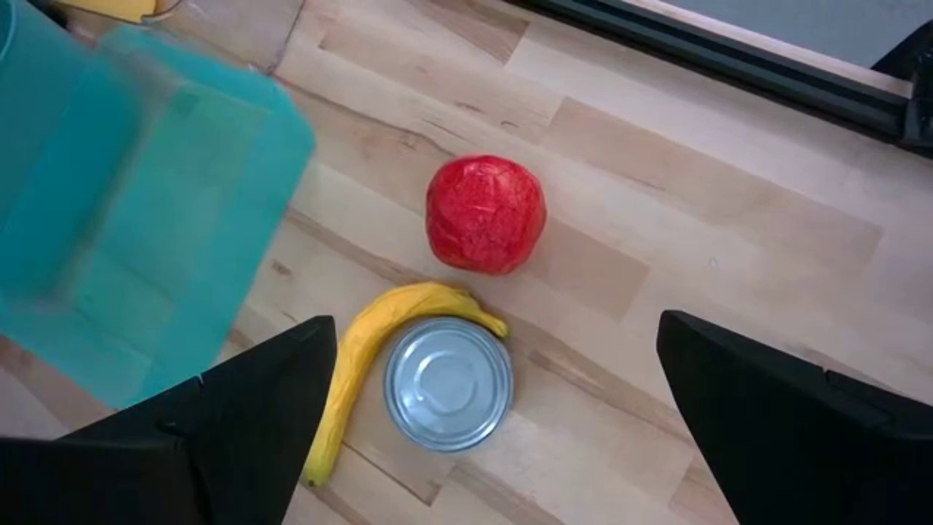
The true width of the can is 8 centimeters.
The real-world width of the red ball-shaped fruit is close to 7 centimeters.
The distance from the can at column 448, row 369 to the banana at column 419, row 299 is 5 centimeters.
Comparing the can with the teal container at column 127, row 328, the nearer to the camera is the can.
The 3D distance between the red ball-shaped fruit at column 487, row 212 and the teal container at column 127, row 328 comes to 35 centimeters.
